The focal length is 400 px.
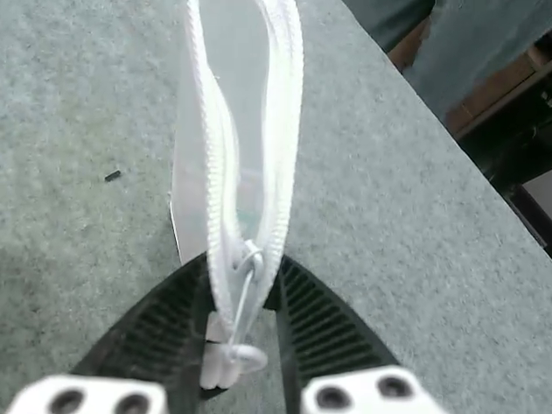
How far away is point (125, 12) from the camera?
380mm

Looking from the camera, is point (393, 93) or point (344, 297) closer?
point (344, 297)

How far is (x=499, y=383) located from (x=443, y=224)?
156 mm

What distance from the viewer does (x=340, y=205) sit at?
38.1 cm

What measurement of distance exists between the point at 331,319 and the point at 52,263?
0.232 meters

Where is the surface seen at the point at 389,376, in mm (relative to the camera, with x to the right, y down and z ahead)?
(23, 34, 81)

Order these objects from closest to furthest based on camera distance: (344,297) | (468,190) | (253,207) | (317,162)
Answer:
1. (253,207)
2. (344,297)
3. (317,162)
4. (468,190)

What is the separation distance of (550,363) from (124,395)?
0.461 meters

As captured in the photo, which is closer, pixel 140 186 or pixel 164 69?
pixel 140 186

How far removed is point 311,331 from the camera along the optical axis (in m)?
0.098

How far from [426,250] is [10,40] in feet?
1.363

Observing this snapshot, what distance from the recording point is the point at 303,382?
83 mm

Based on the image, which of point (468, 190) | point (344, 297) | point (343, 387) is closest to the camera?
point (343, 387)

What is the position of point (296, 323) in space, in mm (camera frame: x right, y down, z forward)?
(5, 29, 101)

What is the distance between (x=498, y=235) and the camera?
17.73 inches

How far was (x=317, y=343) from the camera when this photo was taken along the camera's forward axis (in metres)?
0.094

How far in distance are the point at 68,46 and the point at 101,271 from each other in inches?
7.95

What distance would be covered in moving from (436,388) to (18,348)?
313 millimetres

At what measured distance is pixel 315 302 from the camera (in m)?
0.107

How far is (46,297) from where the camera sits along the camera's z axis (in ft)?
0.838

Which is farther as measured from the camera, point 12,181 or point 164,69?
point 164,69

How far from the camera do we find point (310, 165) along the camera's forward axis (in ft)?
1.272

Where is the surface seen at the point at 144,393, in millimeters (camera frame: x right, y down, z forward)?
(-24, 34, 73)
